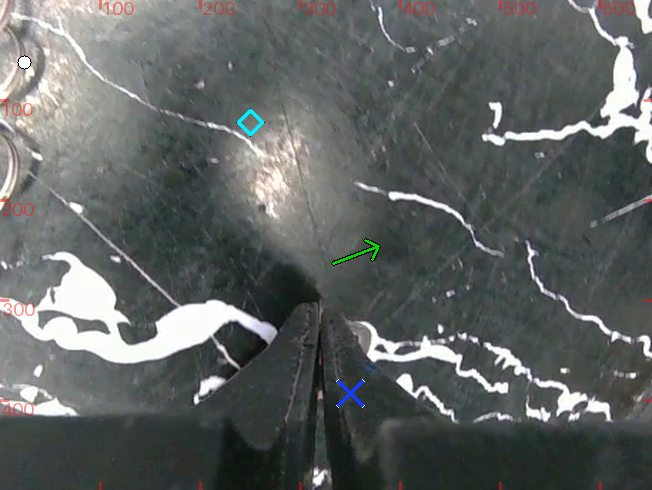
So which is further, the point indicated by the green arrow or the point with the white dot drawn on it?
The point indicated by the green arrow.
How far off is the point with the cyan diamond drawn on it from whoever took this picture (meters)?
0.14 meters.
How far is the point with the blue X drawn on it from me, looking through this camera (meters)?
0.09 meters.
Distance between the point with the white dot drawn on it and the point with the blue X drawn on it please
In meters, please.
0.10 meters.
